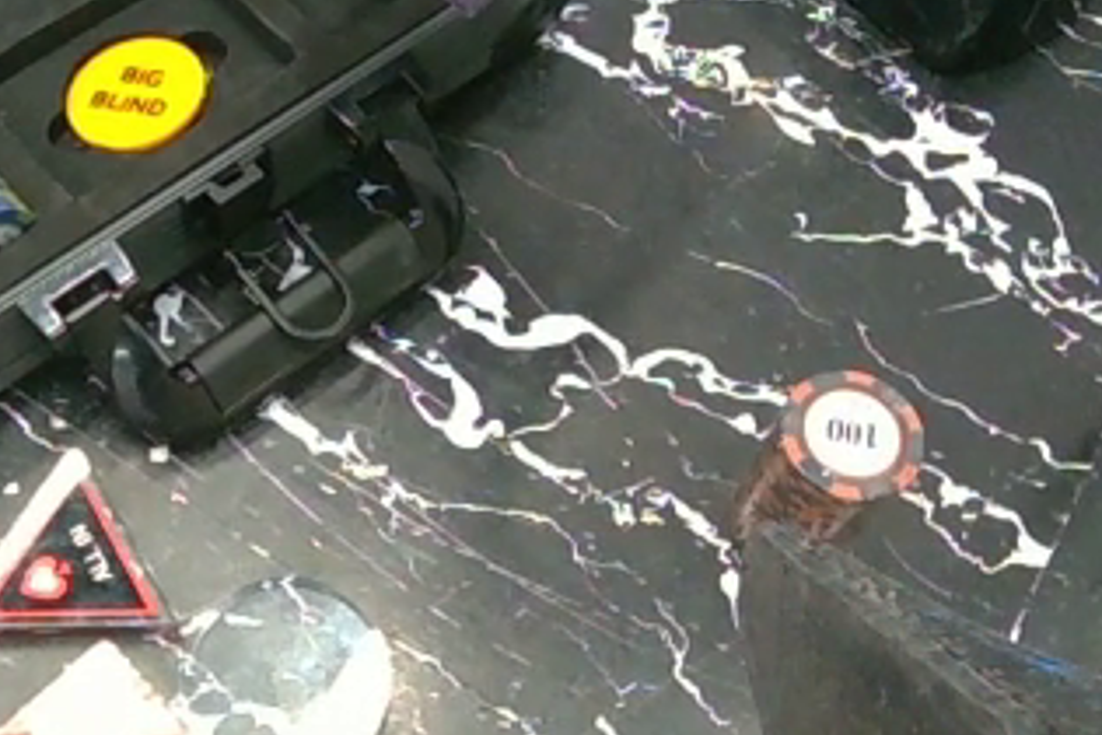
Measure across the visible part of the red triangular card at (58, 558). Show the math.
True size ≈ 5.3 cm
Opposite edges: (55, 471), (61, 632)
Size in pixels = √((61 − 55)² + (632 − 471)²) = 161 px
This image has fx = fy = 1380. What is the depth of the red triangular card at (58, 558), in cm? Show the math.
Depth = focal length × true size / size in pixels = 1380 × 5.3 / 161 = 45.4 cm
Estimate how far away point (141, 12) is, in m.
0.48
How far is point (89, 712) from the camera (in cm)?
39.2
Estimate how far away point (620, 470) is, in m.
0.45
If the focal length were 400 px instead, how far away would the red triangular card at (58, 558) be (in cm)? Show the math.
Depth = focal length × true size / size in pixels = 400 × 5.3 / 161 = 13.2 cm
